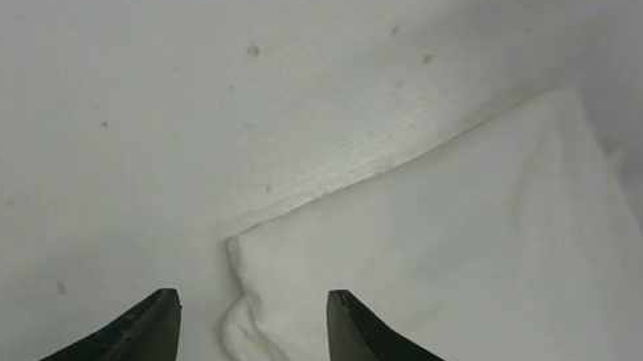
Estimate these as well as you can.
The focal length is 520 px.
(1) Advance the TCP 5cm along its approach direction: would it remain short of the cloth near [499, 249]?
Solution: yep
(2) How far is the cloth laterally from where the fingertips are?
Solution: right by 14.4cm
